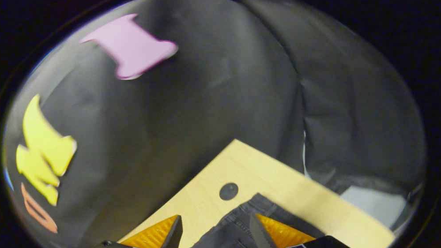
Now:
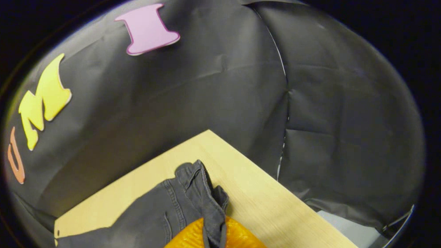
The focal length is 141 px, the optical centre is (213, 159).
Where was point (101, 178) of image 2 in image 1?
[141, 212]
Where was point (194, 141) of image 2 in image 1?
[225, 156]
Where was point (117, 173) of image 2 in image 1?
[157, 204]
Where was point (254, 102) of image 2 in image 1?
[273, 100]
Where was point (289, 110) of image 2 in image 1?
[304, 99]
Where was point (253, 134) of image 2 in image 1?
[279, 132]
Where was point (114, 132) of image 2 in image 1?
[142, 168]
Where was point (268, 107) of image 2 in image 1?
[286, 102]
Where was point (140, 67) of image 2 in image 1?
[143, 92]
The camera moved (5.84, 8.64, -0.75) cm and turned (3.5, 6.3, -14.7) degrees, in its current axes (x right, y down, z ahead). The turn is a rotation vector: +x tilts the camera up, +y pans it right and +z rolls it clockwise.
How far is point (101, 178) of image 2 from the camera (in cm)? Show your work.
Match in image 1: (141, 212)
Lens distortion: too large to triangulate
Depth: about 39.8 cm
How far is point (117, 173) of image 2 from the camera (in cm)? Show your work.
Match in image 1: (157, 204)
Lens distortion: too large to triangulate
Depth: about 42.6 cm
